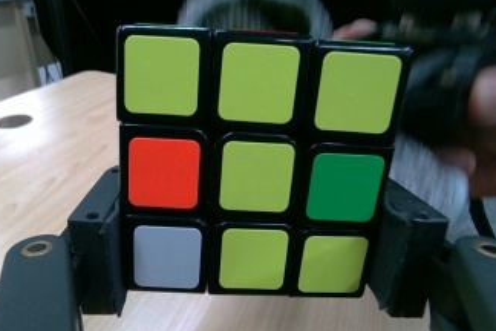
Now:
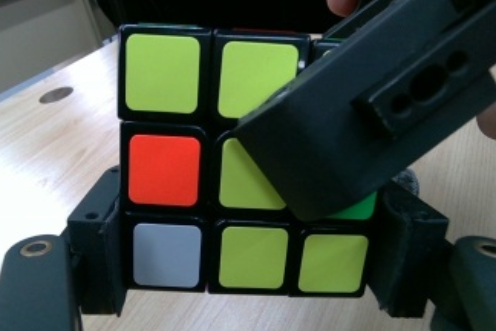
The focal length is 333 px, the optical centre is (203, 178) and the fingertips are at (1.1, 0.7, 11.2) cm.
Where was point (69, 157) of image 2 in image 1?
[38, 184]
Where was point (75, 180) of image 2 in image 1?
[46, 208]
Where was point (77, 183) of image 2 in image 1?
[47, 212]
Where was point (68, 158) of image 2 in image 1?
[36, 185]
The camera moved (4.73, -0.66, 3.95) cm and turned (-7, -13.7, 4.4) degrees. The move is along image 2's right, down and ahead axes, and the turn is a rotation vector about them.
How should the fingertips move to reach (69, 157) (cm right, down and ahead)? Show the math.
Same point in image 1: (38, 184)
Lens distortion: small
Without the rotation = (38, 184) rotated by (7, 13.7, -4.4) degrees = (127, 153)
Shift in x = 127 - 69 = 58 px
Pixels from centre = 127 - 203 = -76 px
Depth = (focal length * move right - pixels from centre * move ahead) / shift = (333 * 4.73 - (-76) * 3.95) / 58 = (1575.09 - (-300.2)) / 58 = 1875.29 / 58 = 32.3 cm
Right of the camera = (x - centre x) * depth / focal length = (69 - 203) * 32.3 / 333 = -13.0 cm
Down from the camera = (y - centre y) * depth / focal length = (157 - 178) * 32.3 / 333 = -2.0 cm
From the fingertips = (right, down, depth) - fingertips = (-13.0, -2.0, 32.3) - (1.1, 0.7, 11.2) = (-14.1, -2.7, 21.1) cm
Between the fingers? no
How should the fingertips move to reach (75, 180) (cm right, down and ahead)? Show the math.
Same point in image 1: (46, 208)
Lens distortion: small
Without the rotation = (46, 208) rotated by (7, 13.7, -4.4) degrees = (137, 174)
Shift in x = 137 - 75 = 62 px
Pixels from centre = 137 - 203 = -66 px
Depth = (focal length * move right - pixels from centre * move ahead) / shift = (333 * 4.73 - (-66) * 3.95) / 62 = (1575.09 - (-260.7)) / 62 = 1835.79 / 62 = 29.6 cm
Right of the camera = (x - centre x) * depth / focal length = (75 - 203) * 29.6 / 333 = -11.4 cm
Down from the camera = (y - centre y) * depth / focal length = (180 - 178) * 29.6 / 333 = 0.2 cm
From the fingertips = (right, down, depth) - fingertips = (-11.4, 0.2, 29.6) - (1.1, 0.7, 11.2) = (-12.5, -0.5, 18.4) cm
Between the fingers? no
